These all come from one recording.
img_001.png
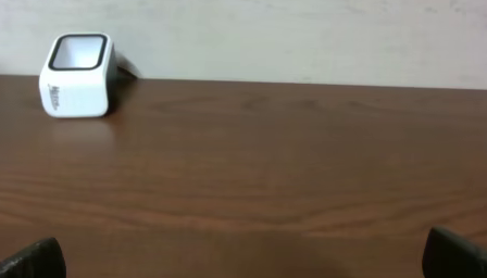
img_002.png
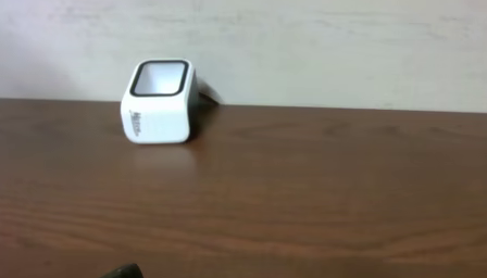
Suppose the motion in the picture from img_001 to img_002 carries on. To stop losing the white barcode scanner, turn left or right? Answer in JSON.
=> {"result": "right"}
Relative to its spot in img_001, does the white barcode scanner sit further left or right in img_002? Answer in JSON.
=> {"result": "right"}
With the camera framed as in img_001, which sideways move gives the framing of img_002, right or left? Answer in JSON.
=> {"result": "left"}
